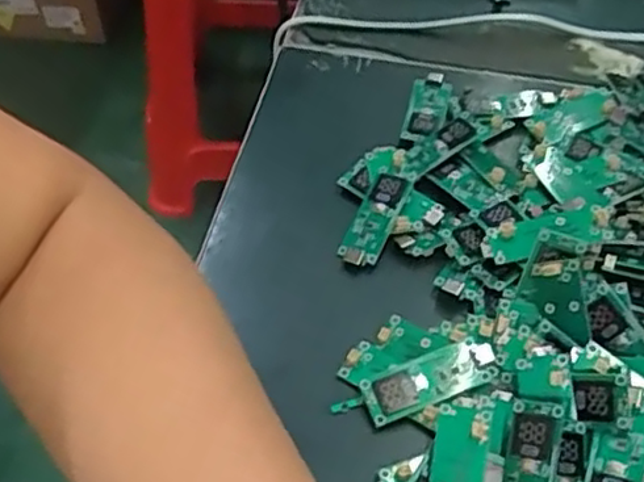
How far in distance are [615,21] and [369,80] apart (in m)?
0.14

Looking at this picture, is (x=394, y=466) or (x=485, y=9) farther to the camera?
(x=485, y=9)

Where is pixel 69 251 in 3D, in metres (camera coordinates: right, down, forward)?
(-0.082, 0.004, 0.257)

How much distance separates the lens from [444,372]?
0.967 feet

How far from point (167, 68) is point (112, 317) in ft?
3.26

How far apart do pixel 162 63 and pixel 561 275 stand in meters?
0.99

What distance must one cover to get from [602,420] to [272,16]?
1.27m

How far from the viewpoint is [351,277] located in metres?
0.34

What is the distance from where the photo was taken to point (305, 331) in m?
0.33

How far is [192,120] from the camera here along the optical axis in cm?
122.1

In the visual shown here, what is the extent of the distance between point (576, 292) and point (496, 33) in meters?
0.20

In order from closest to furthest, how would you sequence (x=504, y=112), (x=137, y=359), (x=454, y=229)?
(x=137, y=359) → (x=454, y=229) → (x=504, y=112)

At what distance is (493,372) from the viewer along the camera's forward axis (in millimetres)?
296

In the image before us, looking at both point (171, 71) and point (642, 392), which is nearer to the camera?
point (642, 392)

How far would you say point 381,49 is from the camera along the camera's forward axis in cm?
43.8

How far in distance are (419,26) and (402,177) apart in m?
0.13

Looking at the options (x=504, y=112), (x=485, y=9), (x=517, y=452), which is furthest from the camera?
(x=485, y=9)

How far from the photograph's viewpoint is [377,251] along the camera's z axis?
1.119 ft

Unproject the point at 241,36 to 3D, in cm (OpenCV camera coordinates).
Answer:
(-16.4, -41.6, 164.9)

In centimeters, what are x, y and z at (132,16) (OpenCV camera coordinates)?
(-35.6, -42.0, 152.3)

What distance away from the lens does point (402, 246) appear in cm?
34.4

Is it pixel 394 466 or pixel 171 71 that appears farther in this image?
pixel 171 71

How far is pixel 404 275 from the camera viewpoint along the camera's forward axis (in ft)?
1.12
